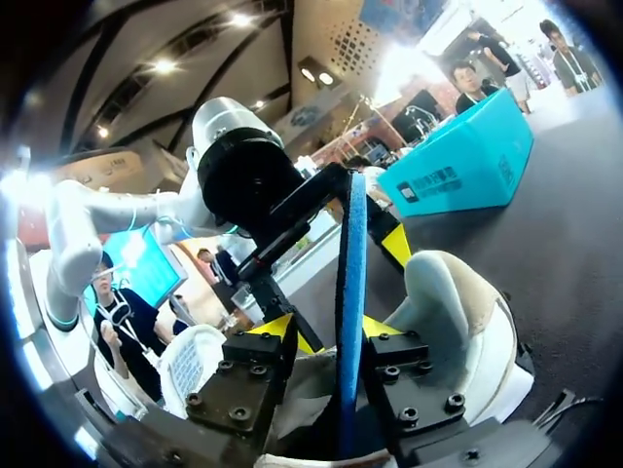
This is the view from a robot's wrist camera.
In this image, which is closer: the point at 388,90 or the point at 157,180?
the point at 157,180
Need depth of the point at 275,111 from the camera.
5.71 m
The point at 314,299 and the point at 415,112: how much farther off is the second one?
4.15 m
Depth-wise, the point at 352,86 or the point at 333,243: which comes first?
the point at 333,243
